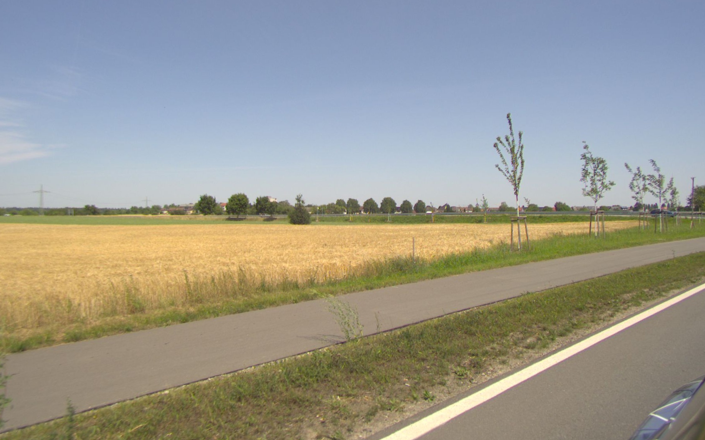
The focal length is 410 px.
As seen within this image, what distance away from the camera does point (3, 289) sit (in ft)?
27.3

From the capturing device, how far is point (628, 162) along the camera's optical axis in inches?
1638

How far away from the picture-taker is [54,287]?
801cm

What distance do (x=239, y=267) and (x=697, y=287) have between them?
10.1 m

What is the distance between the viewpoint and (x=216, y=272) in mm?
10690

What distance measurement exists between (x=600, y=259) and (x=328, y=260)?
10.7 metres

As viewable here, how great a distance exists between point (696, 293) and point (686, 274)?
2.77 meters

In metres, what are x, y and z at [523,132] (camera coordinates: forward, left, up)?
(20.17, -8.14, 4.05)

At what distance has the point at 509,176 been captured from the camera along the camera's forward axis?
67.9ft

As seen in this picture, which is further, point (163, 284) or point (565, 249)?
point (565, 249)

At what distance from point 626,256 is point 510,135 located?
22.1 feet

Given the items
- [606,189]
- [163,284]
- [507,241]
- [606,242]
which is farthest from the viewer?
[606,189]

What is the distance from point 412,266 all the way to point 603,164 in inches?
730

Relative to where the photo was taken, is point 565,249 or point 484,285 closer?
point 484,285

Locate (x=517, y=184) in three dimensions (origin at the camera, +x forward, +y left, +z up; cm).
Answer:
(2031, -788, 163)

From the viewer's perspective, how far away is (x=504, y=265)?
1514cm

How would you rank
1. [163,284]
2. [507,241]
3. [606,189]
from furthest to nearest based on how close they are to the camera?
[606,189]
[507,241]
[163,284]

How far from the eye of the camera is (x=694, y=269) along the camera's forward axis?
10.6m

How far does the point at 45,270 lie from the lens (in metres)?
12.0

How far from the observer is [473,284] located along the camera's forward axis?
446 inches

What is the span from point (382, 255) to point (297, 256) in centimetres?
307

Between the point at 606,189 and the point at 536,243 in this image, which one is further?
the point at 606,189

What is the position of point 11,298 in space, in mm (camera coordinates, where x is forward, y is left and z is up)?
(7669, 6551, -1467)
